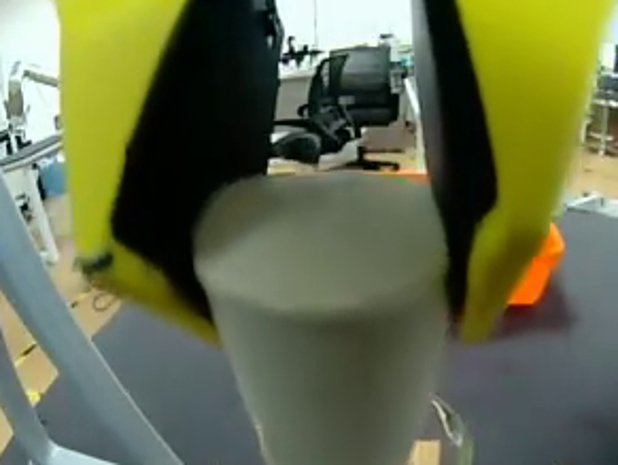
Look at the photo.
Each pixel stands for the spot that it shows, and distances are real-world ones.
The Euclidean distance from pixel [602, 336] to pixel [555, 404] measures 110 millimetres.
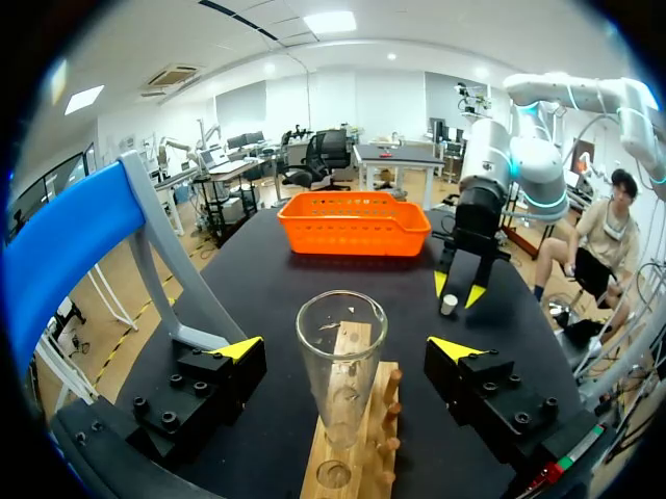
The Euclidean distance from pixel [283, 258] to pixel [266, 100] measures 5591 millimetres.
